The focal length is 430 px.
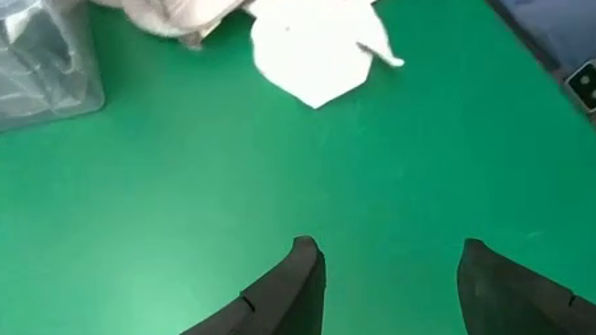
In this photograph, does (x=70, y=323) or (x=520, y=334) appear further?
(x=70, y=323)

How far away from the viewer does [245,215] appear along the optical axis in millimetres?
390

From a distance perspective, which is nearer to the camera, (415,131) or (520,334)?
(520,334)

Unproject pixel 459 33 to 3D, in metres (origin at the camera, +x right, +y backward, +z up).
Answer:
(0.182, -0.472, 0.152)

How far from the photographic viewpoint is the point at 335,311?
1.179 ft

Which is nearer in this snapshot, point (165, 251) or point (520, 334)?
point (520, 334)

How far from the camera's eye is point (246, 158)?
40.9 centimetres

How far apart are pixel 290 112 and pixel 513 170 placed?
229 millimetres

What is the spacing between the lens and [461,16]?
482mm

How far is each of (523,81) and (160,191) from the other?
1.278 ft

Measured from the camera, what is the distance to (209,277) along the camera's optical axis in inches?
14.47

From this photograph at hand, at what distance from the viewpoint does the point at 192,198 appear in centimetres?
39.2

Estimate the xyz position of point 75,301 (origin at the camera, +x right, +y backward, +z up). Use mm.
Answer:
(-179, -364, -109)

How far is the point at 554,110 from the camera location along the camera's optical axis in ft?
1.415

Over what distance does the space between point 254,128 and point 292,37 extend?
95mm

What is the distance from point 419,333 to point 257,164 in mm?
210

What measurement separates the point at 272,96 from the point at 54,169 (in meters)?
0.204

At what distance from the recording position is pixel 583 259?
1.196 feet

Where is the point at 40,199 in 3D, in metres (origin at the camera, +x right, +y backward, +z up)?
(-0.220, -0.394, -0.029)

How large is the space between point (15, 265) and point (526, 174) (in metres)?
0.465

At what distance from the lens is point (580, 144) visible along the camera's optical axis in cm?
41.4
